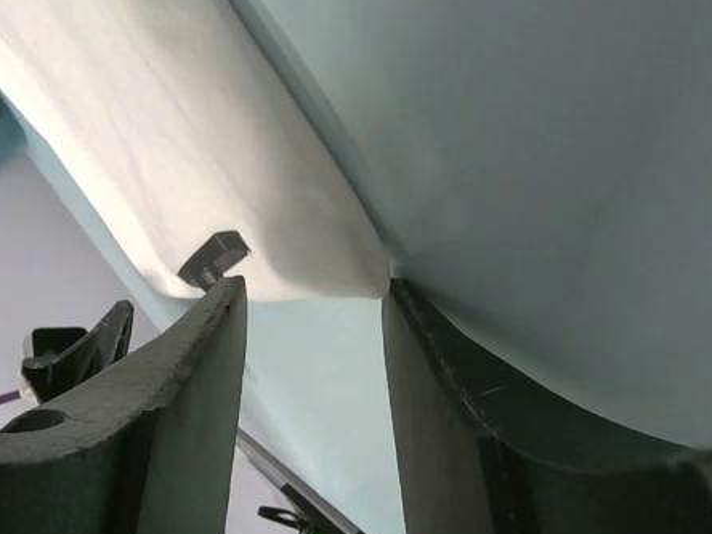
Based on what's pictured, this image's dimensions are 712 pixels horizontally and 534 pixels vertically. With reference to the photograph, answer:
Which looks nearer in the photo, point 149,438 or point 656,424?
point 149,438

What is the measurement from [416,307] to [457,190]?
0.085 ft

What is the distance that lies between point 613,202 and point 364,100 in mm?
46

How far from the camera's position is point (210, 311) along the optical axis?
4.95 inches

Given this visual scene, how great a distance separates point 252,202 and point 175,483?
3.44 inches

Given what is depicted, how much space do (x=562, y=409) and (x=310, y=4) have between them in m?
0.076

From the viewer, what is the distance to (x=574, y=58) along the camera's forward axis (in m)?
0.076

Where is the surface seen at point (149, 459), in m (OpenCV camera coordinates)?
(-0.024, 0.023, 0.071)

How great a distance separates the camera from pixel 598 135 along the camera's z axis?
0.078 meters

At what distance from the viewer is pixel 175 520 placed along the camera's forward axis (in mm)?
85

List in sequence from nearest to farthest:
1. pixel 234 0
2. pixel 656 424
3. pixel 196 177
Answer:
pixel 656 424, pixel 234 0, pixel 196 177

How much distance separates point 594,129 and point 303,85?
6.2 centimetres

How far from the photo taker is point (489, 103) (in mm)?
88

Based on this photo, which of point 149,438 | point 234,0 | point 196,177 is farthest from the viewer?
point 196,177

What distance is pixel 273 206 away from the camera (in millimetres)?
152

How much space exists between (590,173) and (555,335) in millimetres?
30

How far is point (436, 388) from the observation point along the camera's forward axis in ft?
0.296

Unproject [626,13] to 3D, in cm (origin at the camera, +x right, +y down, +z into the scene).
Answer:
(2.8, -2.6, 6.9)

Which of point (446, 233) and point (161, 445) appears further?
point (446, 233)

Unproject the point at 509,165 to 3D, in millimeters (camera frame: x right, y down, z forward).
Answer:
(21, -14, 91)

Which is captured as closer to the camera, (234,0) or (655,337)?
(655,337)

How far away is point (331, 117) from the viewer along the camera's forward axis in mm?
121

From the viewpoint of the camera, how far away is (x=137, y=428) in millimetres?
71
